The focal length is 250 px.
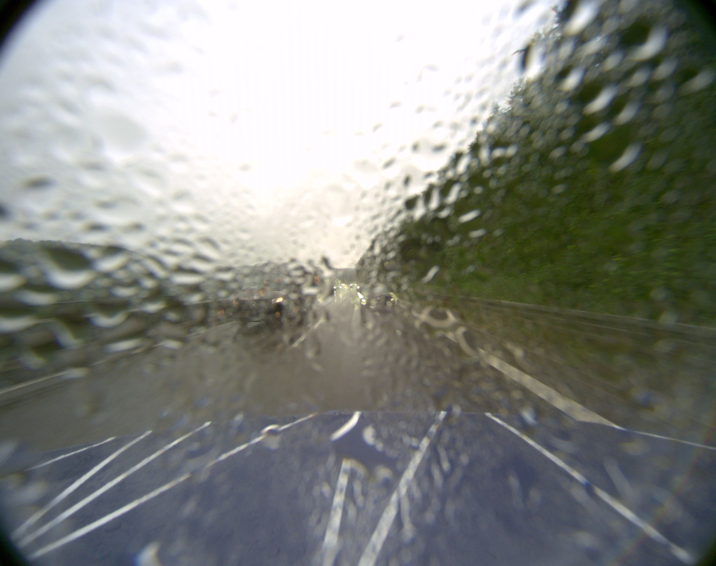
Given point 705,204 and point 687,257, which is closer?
point 687,257

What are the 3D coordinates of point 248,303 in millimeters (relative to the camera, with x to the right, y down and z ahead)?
(-3869, 629, 8798)

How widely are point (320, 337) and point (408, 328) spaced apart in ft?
10.3

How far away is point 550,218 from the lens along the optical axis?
37.9 feet

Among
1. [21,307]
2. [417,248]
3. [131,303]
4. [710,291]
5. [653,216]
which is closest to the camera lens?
[710,291]

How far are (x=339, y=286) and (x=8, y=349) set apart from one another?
55.0 meters

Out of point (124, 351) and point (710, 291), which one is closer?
point (710, 291)

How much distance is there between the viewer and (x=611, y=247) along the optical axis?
678 centimetres

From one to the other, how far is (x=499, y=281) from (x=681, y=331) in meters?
7.02

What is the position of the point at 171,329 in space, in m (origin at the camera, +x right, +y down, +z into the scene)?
(-7.02, 1.63, 9.42)

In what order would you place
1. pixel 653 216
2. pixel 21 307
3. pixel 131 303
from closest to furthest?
1. pixel 653 216
2. pixel 131 303
3. pixel 21 307

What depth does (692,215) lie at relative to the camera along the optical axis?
6.78 metres

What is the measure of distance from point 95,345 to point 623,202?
17211 millimetres

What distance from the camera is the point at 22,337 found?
5.27m

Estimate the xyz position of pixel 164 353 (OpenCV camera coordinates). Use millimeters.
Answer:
(-5058, 1738, 6521)

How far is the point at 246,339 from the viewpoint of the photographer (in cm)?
853

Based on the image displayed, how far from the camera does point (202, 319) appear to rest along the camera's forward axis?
441 inches

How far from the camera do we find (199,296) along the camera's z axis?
1134 centimetres

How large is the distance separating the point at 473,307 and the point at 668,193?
6423mm

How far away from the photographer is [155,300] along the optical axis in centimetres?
893

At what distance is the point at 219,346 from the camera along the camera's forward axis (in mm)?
7075

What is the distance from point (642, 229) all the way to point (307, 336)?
9378 millimetres

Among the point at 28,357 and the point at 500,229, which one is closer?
the point at 28,357
